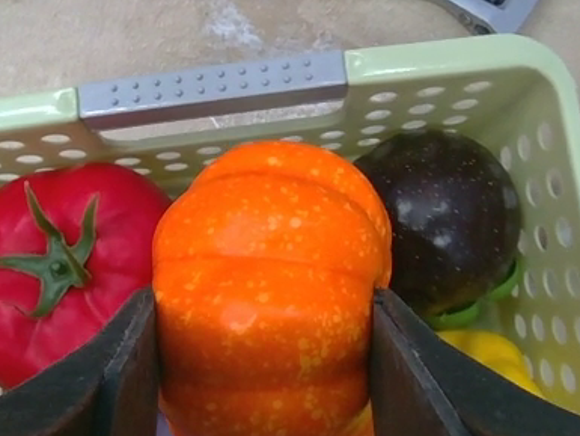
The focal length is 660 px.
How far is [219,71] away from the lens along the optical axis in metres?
0.194

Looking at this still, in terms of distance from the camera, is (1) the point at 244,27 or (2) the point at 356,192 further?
(1) the point at 244,27

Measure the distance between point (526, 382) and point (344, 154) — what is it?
104 mm

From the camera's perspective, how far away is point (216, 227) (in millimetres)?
137

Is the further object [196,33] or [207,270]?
[196,33]

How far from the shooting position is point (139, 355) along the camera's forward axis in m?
0.106

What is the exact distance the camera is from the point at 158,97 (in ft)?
0.628

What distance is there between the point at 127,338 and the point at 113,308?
0.093 metres

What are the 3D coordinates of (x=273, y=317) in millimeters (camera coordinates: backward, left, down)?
(-125, 3, 19)

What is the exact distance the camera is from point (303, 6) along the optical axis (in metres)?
0.277

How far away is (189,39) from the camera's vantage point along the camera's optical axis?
27.6 centimetres

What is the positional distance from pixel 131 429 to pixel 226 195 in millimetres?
57

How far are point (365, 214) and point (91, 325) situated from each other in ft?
0.314

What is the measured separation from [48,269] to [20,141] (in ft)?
0.133

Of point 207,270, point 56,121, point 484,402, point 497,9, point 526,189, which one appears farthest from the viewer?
point 497,9

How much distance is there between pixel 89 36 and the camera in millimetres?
276

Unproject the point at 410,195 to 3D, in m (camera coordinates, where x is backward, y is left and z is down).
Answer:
(-0.207, -0.038, -0.007)

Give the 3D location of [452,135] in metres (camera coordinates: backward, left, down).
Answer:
(-0.220, -0.054, -0.028)

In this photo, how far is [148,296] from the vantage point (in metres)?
0.134

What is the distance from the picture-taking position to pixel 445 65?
0.193 meters

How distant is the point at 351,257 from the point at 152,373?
0.155ft

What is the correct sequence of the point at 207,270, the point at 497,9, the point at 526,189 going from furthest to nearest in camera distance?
the point at 497,9 → the point at 526,189 → the point at 207,270

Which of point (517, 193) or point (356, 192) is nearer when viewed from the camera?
point (356, 192)
